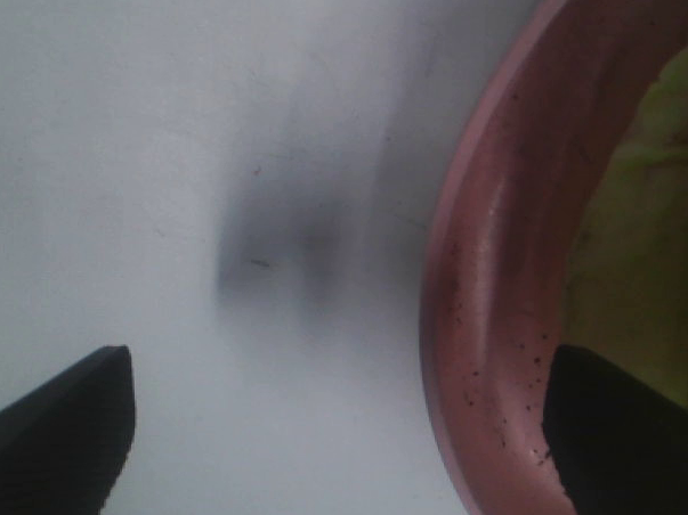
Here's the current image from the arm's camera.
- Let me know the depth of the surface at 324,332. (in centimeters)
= 16.5
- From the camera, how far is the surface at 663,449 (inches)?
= 3.3
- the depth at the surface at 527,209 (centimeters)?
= 14.0
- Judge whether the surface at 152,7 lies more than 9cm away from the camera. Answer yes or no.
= Yes.
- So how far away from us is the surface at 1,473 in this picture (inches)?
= 3.0
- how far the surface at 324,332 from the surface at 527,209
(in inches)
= 2.6
